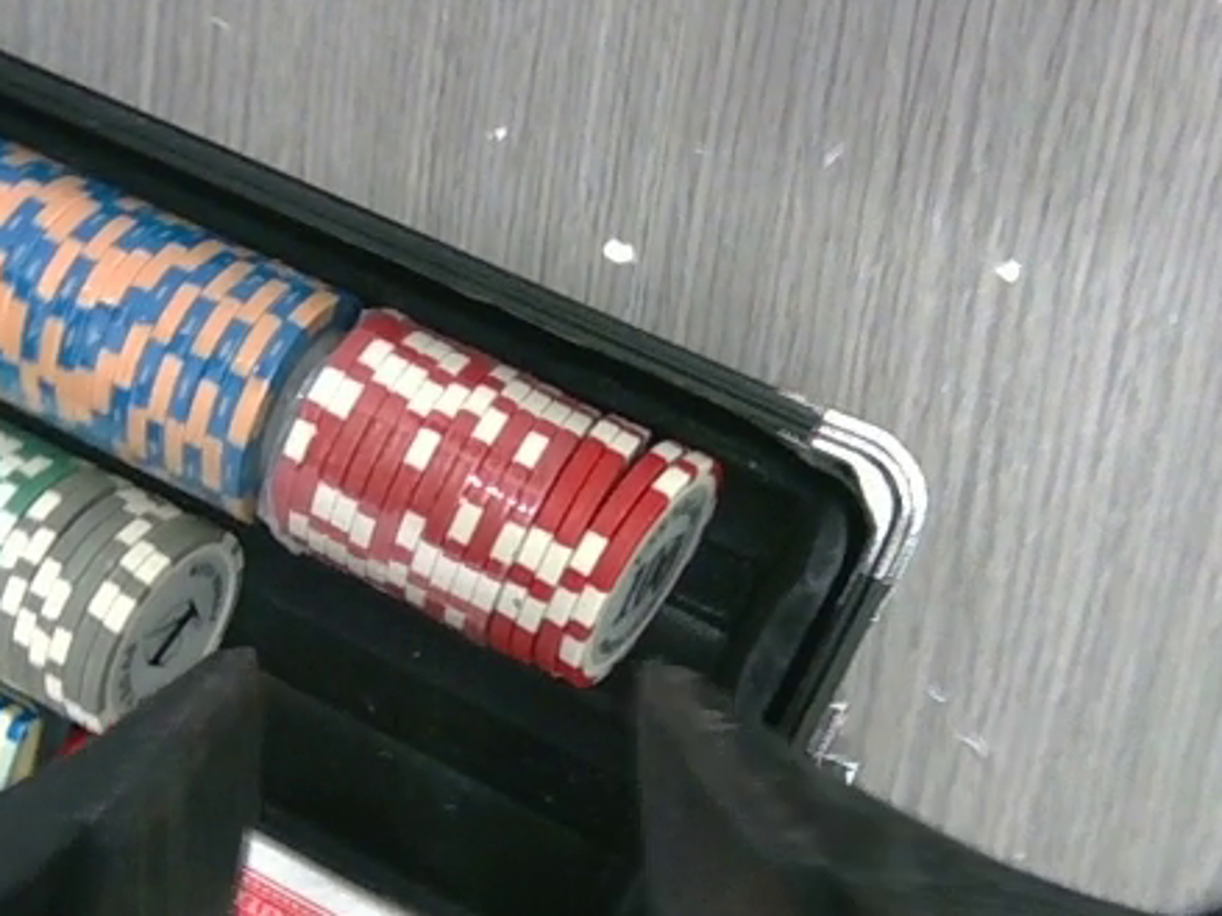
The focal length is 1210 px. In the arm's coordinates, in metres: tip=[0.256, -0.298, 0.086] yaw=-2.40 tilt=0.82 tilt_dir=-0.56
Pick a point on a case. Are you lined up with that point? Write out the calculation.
Case: pixel (443, 767)
Going straight down, the gripper lands at: (491, 645)
Error right in the image ≈ -0.017 m
Error up in the image ≈ -0.029 m
Image right, in the arm's axes = (cos(yaw), sin(yaw)) = (cos(-2.40), sin(-2.40)) = (-0.737, -0.675)
Image up, in the arm's axes = (-sin(yaw), cos(yaw)) = (0.675, -0.737)
Move = error right × image right + error up × image up = -0.017 × (-0.737, -0.675) + (-0.029) × (0.675, -0.737) = (-0.007, 0.033) m
Goal = tip + move = (0.256, -0.298) + (-0.007, 0.033) = (0.249, -0.265) m
Distance to move = √((-0.007)² + 0.033²) = 0.034 m
Lined up (within 0.02 m)? 0.034 ≥ 0.02, so no
